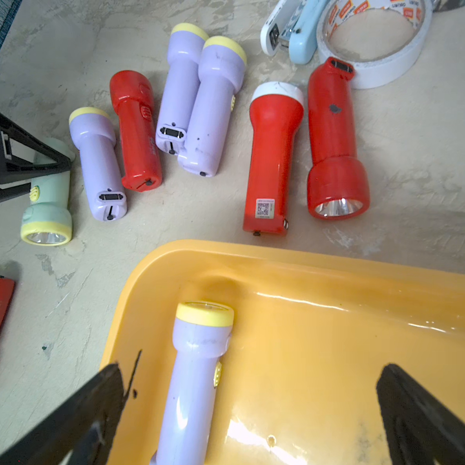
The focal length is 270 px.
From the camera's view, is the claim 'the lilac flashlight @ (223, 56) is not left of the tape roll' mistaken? Yes.
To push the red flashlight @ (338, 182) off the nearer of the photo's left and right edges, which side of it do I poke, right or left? Left.
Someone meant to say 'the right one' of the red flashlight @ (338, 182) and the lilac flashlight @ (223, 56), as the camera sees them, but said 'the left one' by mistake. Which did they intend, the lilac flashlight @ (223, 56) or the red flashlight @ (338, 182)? The red flashlight.
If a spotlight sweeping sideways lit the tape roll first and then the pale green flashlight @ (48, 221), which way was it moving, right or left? Left.
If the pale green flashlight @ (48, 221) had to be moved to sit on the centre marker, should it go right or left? Right.
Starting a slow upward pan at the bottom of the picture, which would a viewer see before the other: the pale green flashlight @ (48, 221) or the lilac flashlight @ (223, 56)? The pale green flashlight.
